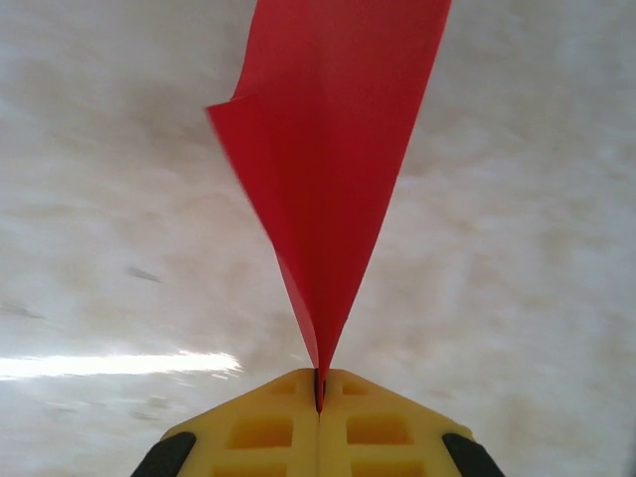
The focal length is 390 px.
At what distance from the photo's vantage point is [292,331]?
0.736 feet

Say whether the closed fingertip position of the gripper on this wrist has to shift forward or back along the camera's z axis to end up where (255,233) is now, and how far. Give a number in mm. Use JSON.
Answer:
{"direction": "forward", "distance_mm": 114}

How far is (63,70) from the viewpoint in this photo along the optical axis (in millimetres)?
166

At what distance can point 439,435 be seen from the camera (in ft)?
0.202

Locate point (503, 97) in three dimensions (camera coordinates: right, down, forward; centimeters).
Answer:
(11.7, -9.2, 24.5)

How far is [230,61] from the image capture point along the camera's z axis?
18.8 centimetres

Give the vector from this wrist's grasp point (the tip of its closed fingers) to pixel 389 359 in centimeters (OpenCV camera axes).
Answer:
(4.5, 3.9, 15.7)

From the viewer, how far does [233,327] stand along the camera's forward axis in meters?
0.212

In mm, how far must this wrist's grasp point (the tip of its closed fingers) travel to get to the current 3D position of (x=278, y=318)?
129

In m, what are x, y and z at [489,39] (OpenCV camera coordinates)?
(0.104, -0.123, 0.234)

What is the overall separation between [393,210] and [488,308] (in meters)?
0.107

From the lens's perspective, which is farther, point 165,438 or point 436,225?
point 436,225

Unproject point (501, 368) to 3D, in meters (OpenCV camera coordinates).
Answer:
(0.135, 0.093, 0.287)

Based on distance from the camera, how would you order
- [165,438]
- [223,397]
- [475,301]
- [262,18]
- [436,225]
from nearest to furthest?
[165,438]
[262,18]
[223,397]
[436,225]
[475,301]

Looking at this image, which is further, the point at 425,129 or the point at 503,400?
the point at 503,400

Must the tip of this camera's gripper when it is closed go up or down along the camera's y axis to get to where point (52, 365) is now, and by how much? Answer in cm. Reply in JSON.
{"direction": "down", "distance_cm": 2.3}

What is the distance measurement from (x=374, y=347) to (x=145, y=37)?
0.207m

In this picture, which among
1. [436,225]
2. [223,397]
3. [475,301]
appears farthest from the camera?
[475,301]

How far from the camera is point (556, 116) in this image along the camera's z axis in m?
0.263

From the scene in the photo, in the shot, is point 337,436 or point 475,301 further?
point 475,301

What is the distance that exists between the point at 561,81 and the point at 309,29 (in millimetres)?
181

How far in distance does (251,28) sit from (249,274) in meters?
0.123

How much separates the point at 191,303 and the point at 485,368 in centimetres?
21.1

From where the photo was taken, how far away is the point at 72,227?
0.177 m

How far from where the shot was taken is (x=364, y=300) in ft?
0.777

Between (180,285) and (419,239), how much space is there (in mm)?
142

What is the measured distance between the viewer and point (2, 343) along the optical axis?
0.176 metres
